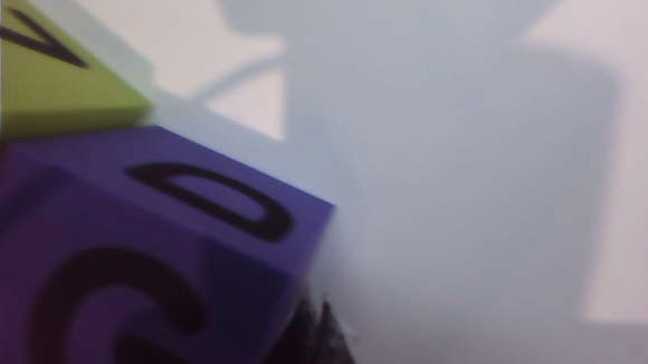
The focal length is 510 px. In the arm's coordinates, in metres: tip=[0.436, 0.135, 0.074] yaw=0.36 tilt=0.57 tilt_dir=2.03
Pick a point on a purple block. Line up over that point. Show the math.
Purple block: at (154, 256)
Where the gripper would land: (339, 259)
Offset right in the image ≈ -0.025 m
Offset up in the image ≈ 0.014 m
Image right, in the arm's axes = (cos(yaw), sin(yaw)) = (cos(0.36), sin(0.36)) = (0.936, 0.352)
Image up, in the arm's axes = (-sin(yaw), cos(yaw)) = (-0.352, 0.936)
Move = offset right × image right + offset up × image up = -0.025 × (0.936, 0.352) + 0.014 × (-0.352, 0.936) = (-0.028, 0.004) m
Target = tip + move = (0.436, 0.135) + (-0.028, 0.004) = (0.408, 0.139) m
Length of the move = √((-0.028)² + 0.004²) = 0.028 m
Lined up to begin with (within 0.02 m)? 0.028 ≥ 0.02, so no
